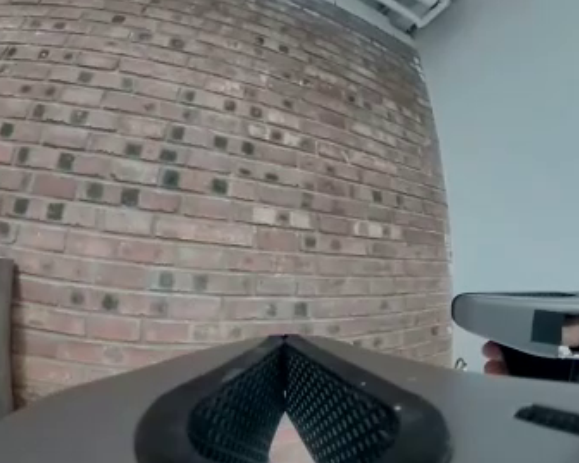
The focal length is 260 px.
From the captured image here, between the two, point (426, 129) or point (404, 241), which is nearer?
point (404, 241)

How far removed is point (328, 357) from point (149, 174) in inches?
23.51

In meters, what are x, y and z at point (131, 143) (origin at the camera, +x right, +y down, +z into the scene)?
(-0.372, -0.204, 0.534)

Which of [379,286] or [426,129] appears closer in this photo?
[379,286]

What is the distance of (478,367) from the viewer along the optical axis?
83.0 cm

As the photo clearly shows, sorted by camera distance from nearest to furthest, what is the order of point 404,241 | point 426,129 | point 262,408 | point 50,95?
point 262,408
point 50,95
point 404,241
point 426,129

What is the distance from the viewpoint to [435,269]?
932mm

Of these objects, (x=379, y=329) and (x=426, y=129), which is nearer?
(x=379, y=329)

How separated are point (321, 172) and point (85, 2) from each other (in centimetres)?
92.2

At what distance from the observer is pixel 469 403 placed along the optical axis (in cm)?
5.3

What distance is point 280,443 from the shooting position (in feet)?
1.924

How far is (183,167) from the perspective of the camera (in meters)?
0.584

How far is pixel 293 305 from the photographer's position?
0.661 m

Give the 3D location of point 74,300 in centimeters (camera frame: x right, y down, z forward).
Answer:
(-44.7, 15.2, 44.6)

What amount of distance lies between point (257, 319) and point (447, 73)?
135.7cm

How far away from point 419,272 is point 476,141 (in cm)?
61.1

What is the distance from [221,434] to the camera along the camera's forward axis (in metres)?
0.063

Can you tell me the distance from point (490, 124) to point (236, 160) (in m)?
1.019

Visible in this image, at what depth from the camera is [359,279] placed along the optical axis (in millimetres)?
763

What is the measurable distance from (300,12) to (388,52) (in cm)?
47.5

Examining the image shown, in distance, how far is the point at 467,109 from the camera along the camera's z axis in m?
0.954

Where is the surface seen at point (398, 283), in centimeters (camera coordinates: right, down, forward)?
(36.5, 17.5, 83.3)

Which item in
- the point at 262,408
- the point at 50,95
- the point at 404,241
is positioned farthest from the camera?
the point at 404,241
